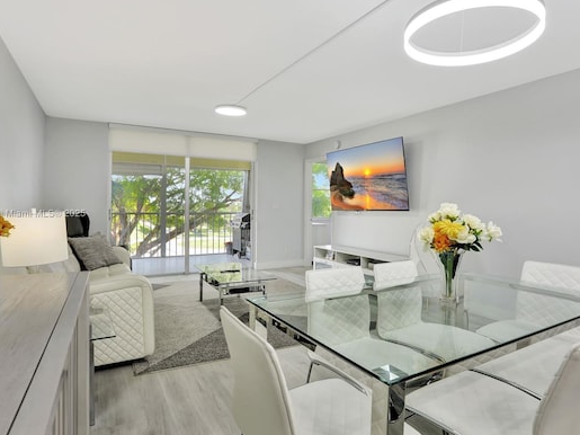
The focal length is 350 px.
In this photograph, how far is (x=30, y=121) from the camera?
13.2 ft

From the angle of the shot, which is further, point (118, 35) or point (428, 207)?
point (428, 207)

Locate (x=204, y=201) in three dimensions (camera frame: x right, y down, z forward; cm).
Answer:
(-150, -29, 630)

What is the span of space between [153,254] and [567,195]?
5772 mm

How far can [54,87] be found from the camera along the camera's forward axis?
3816mm

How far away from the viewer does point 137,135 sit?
18.5 feet

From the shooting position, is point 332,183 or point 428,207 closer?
point 428,207

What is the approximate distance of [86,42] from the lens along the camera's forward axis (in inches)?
108

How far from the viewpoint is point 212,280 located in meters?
4.04

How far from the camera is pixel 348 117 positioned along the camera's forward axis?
4.85 m

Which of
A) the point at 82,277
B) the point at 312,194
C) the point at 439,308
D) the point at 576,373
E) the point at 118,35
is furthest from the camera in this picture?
the point at 312,194

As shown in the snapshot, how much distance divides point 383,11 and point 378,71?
99 cm

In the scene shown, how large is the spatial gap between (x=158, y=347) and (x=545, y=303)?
2.80 m

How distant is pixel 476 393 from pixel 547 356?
0.70m

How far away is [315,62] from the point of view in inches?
118

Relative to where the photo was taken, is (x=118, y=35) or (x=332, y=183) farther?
(x=332, y=183)

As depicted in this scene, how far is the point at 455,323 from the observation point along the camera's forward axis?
1642 mm

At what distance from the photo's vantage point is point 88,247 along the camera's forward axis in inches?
146

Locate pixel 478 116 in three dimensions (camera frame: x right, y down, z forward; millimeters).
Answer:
(2081, -1113, 3827)

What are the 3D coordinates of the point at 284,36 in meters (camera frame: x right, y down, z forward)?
(-0.04, -1.30, 2.54)

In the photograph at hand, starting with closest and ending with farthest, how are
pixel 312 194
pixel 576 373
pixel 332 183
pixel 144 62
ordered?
1. pixel 576 373
2. pixel 144 62
3. pixel 332 183
4. pixel 312 194

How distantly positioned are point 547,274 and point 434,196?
2.00 m

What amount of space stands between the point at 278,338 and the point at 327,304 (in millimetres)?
1464
